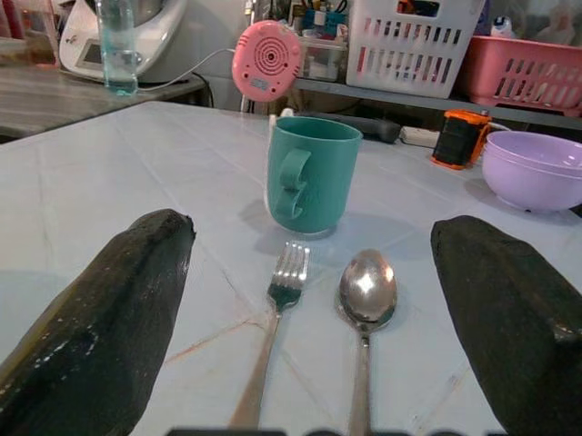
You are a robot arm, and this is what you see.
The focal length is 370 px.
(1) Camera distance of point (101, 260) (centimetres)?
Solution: 6.8
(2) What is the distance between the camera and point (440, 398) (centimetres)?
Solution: 19.2
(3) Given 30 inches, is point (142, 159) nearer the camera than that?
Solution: yep
